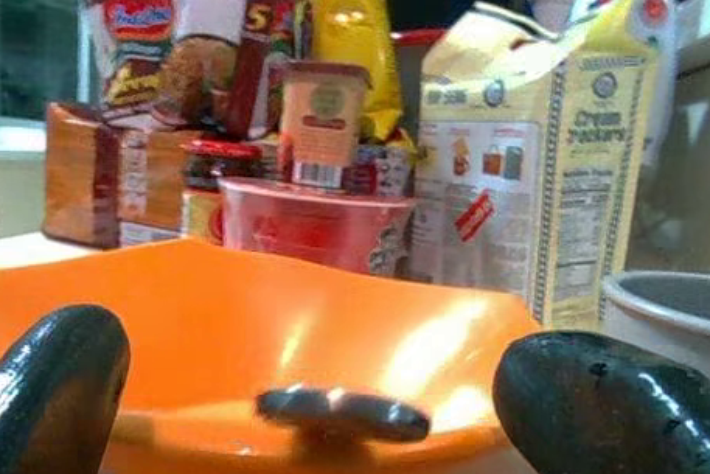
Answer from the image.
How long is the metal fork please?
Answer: 0.027 m
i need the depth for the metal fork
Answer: 0.090 m
